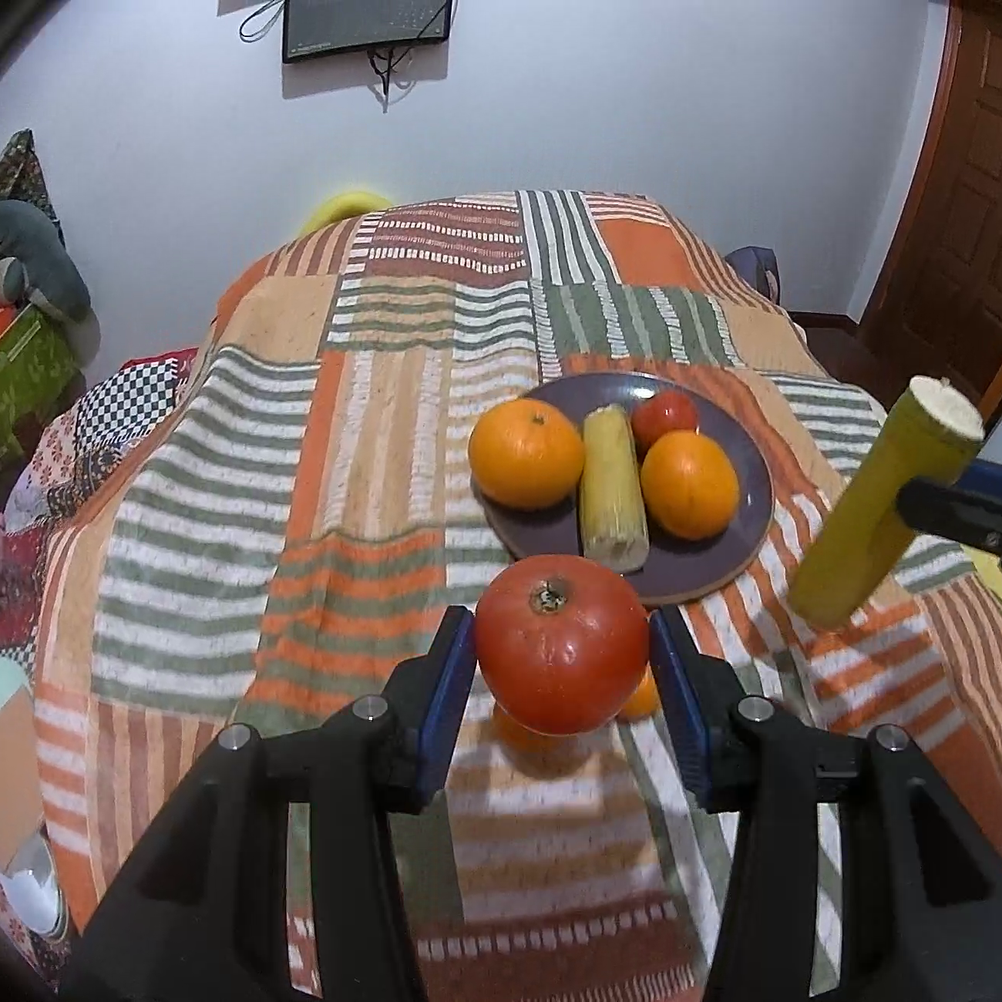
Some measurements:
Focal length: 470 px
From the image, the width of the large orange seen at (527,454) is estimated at 0.07 m.
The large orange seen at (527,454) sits 0.25 m from the camera.
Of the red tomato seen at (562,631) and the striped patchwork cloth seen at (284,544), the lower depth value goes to the red tomato.
